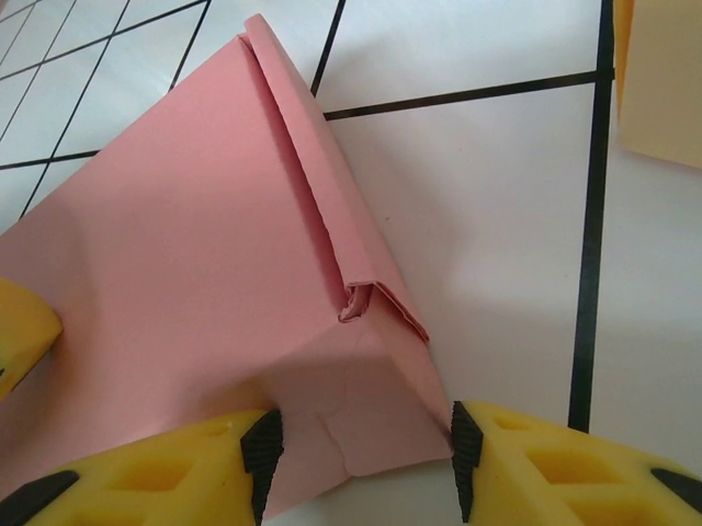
In the robot's wrist image, does the tool tip move up or down to aim at the pink paper box at pixel [215, 269]? Up
Compute the distance along the gripper's forward axis from the finger tips to the pink paper box at pixel [215, 269]. 0.020 m
left/right distance from the fingertips to the pink paper box at pixel [215, 269] 0.033 m to the left
